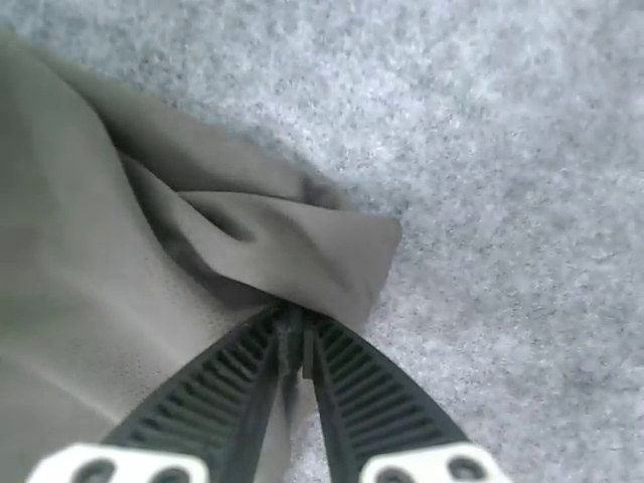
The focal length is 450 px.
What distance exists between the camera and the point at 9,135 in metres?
0.12

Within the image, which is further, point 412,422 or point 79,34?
point 79,34

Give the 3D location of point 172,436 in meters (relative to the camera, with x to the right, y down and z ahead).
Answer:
(-0.028, 0.034, 0.080)

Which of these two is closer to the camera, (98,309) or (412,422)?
(412,422)

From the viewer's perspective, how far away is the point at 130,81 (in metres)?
0.12

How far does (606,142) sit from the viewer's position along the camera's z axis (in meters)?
0.13

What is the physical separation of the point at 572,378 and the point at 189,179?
0.463 ft

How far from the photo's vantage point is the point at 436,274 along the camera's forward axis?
0.14 meters

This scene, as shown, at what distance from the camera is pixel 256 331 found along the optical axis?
0.380 feet

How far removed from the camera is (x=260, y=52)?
12.3 cm

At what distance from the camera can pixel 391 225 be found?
135 millimetres

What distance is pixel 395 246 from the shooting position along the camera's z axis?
139 mm

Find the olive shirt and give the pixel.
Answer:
(121, 263)

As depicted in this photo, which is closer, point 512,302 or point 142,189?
point 142,189

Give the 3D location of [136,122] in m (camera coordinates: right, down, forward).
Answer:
(-0.050, -0.031, 0.117)

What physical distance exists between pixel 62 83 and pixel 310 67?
0.06m

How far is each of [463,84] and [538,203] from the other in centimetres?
4.3

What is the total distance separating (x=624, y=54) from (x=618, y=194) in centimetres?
4.0
